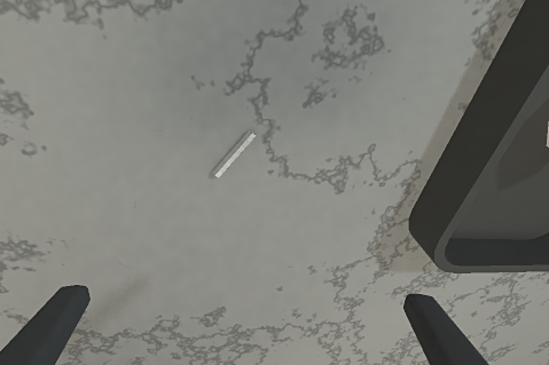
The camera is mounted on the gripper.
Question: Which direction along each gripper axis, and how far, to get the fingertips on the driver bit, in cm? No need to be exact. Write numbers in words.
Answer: One centimetre to the left / zero centimetres up / ten centimetres forward.

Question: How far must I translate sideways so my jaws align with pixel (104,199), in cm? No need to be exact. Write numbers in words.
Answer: Eight centimetres to the left.

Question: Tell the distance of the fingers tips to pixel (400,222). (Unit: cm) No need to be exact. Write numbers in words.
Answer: Nineteen centimetres.

